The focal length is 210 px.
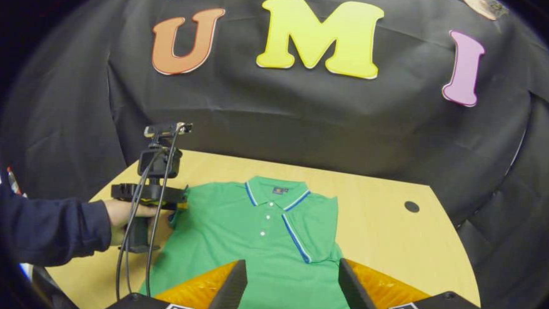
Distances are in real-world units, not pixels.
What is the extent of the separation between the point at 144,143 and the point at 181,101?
0.319m

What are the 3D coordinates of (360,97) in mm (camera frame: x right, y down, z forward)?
(246, -197, 532)

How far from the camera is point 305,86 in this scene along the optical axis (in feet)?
1.842

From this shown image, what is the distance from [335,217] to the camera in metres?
0.452

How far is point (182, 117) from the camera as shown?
0.692m

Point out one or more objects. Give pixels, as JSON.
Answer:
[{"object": "dark sleeve", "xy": [55, 229]}]

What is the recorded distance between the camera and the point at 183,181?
0.569 m

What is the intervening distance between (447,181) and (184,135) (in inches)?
41.31

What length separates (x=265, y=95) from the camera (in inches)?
23.68

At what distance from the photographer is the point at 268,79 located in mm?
577

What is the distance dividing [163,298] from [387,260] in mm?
434

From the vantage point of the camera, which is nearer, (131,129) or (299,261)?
(299,261)

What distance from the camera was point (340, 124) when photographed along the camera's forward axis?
1.921 ft

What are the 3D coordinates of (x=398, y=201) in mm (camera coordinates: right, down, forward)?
(381, 154, 519)

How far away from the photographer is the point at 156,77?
0.638m

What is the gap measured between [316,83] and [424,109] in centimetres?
34.8

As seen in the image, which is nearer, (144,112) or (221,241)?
(221,241)

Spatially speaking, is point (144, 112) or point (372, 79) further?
point (144, 112)
